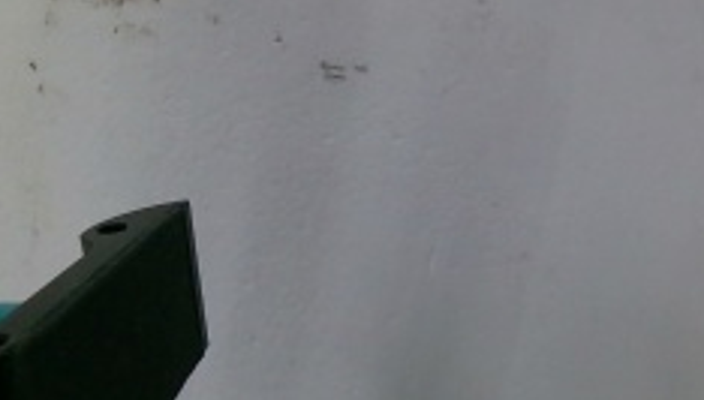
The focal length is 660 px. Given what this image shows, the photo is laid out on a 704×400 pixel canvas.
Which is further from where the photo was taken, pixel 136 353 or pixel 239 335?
pixel 239 335

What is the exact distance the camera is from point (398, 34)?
220 millimetres

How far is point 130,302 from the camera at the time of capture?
0.085 metres

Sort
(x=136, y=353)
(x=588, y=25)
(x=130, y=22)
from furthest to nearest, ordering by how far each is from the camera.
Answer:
1. (x=130, y=22)
2. (x=588, y=25)
3. (x=136, y=353)

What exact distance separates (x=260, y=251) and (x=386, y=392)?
0.067 meters

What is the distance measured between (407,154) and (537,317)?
72 mm

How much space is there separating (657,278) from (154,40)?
190mm

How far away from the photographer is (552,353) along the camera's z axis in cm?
22.2

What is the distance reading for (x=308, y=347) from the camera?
235 millimetres

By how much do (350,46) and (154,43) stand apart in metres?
0.067

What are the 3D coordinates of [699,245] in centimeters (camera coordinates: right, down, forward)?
(11.9, 1.5, 21.0)

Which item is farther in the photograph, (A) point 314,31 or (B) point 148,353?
(A) point 314,31

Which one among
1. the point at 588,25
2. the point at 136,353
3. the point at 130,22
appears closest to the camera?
the point at 136,353

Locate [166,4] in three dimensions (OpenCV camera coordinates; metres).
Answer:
(-0.061, -0.066, 0.231)

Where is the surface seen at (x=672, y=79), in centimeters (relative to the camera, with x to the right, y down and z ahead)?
(10.7, -4.1, 20.7)

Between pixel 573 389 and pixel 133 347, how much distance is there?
0.179 meters

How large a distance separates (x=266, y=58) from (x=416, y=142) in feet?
0.191

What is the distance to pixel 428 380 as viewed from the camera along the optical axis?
23.0 centimetres

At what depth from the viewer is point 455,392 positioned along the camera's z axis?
0.229 meters

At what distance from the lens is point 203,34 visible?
0.230 m

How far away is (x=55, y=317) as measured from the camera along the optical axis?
0.072 m

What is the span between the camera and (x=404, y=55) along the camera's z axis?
22.0 cm

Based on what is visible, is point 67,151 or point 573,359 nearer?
point 573,359
